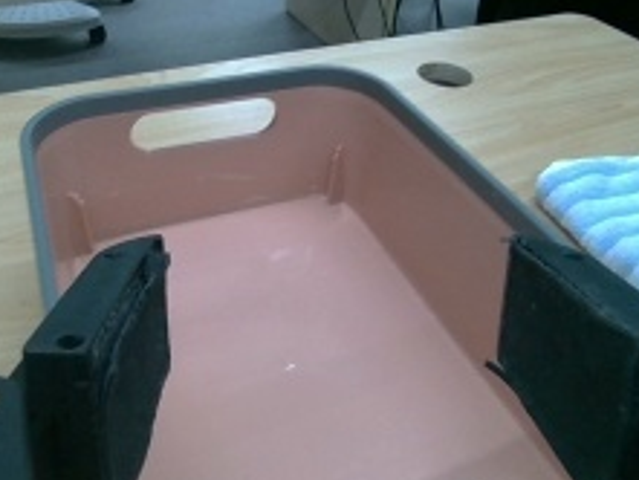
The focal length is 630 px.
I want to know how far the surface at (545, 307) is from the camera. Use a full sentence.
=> The distance from the camera to the surface at (545, 307) is 3.6 inches.
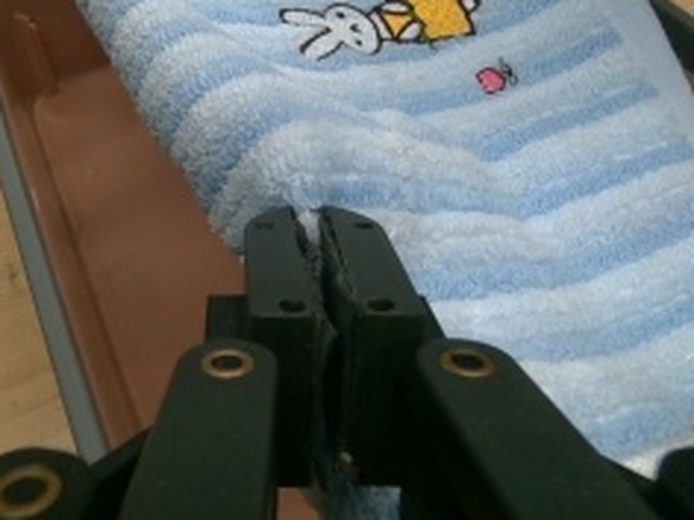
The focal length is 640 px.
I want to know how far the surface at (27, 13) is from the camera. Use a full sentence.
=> The distance from the camera to the surface at (27, 13) is 9.4 inches.
